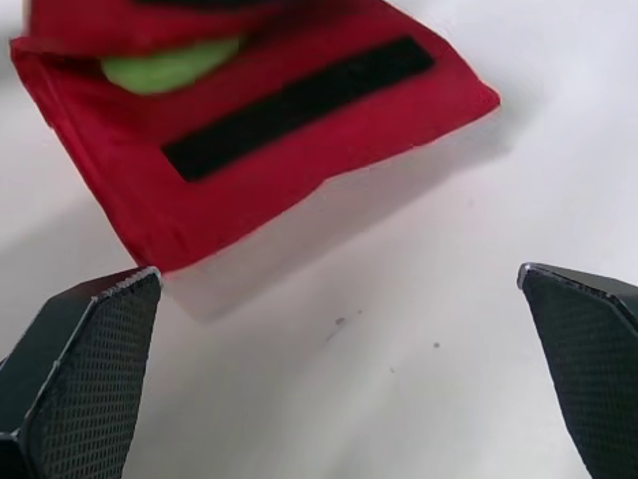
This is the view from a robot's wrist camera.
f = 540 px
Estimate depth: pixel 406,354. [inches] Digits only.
7.7

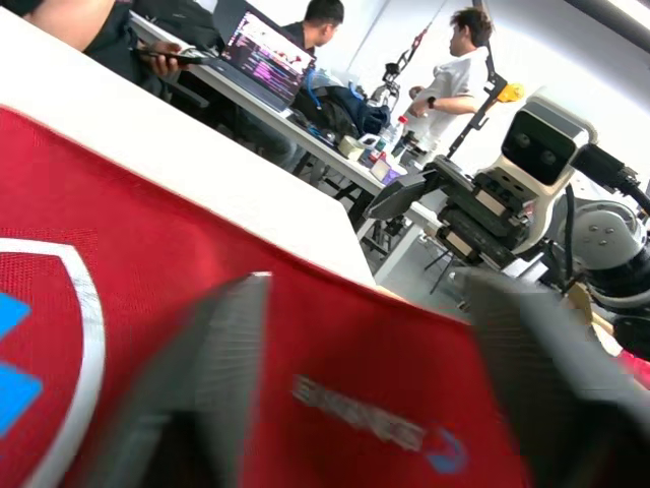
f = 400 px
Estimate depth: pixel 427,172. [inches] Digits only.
10.3

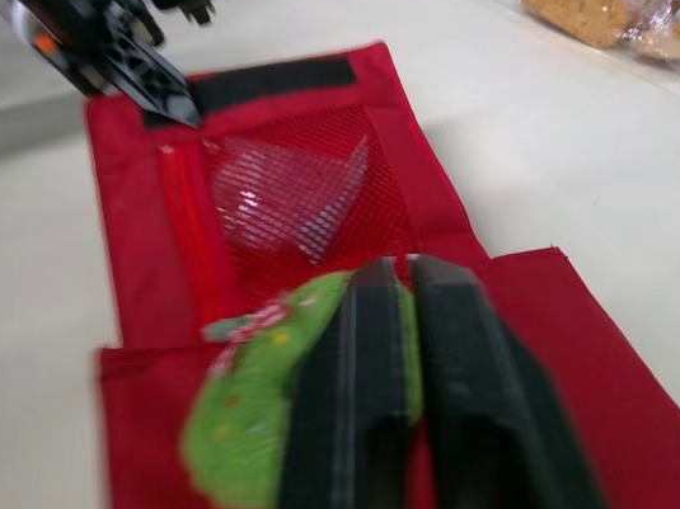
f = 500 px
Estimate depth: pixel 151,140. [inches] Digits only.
10.2

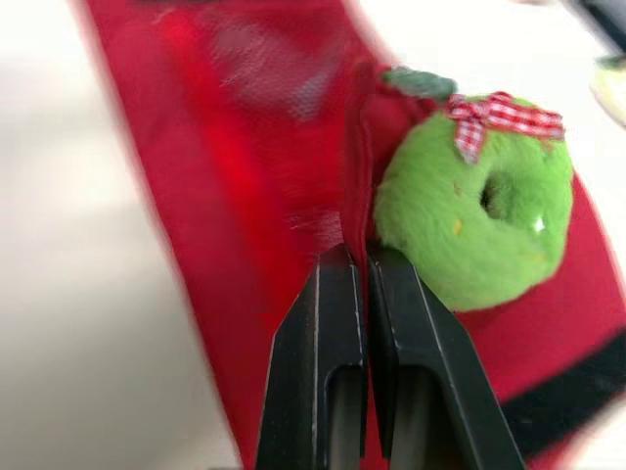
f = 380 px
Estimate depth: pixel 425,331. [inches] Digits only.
2.4

